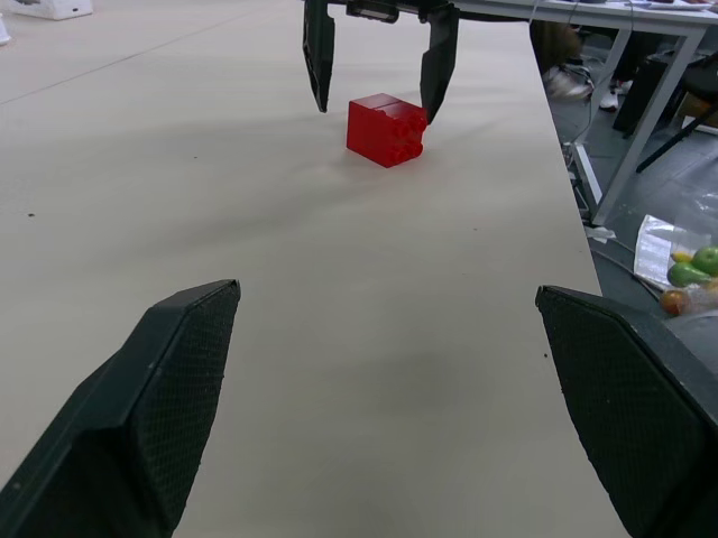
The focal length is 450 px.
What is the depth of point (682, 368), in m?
0.064
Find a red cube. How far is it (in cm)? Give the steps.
Position in the image: (387, 128)
Edge pixels: (348, 128), (422, 133)
Size in the image = √((422 − 348)² + (133 − 128)²) = 74 px
Actual size ≈ 4.7 cm
Depth = focal length × actual size / size in the image = 450 × 4.7 / 74 = 28.6 cm
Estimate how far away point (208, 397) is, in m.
0.080
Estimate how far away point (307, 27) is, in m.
0.270
